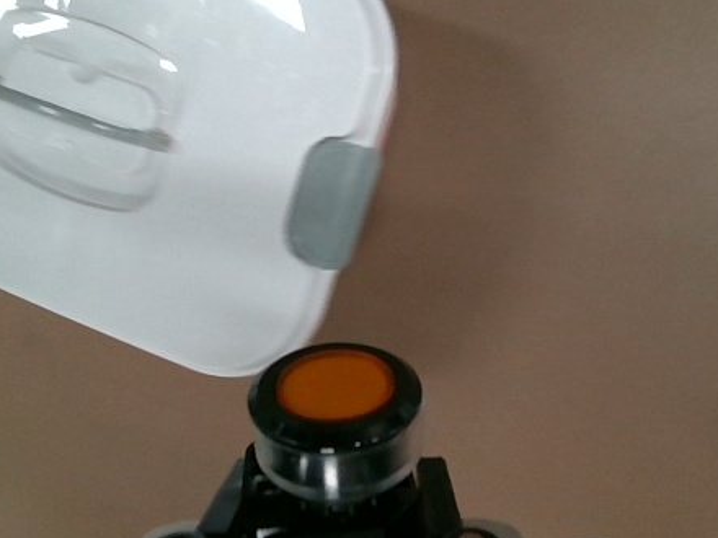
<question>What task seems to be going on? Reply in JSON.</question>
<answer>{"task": "holding or moving a round object with an orange top near a white lidded container"}</answer>
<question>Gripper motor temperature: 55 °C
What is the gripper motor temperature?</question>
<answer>The gripper motor temperature is 55 °C.</answer>
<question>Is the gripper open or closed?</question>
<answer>It looks closed around the round object with the orange top.</answer>
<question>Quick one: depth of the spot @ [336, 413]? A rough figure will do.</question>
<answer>approx. 129 mm</answer>
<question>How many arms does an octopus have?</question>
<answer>An octopus has eight arms.</answer>
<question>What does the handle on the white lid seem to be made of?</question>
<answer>It seems to be made of clear plastic.</answer>
